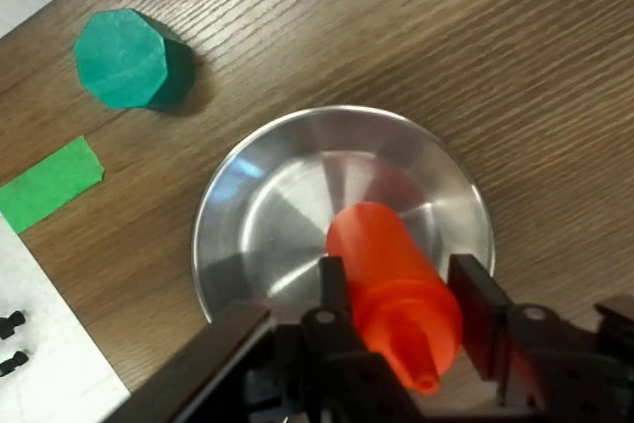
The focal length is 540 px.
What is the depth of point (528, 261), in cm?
27.3
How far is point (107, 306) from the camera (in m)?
0.289
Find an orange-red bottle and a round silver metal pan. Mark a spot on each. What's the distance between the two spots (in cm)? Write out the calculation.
Orange-red bottle: pixel (391, 286), depth ≈ 14.5 cm
Round silver metal pan: pixel (278, 220), depth ≈ 27.0 cm
Offset across the image ≈ 4.3 cm
Depth offset = 27.0 - 14.5 = 12.5 cm
Total distance = √(offset across the image² + depth offset²) = √(4.3² + 12.5²) = 13.2 cm
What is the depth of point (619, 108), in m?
0.254
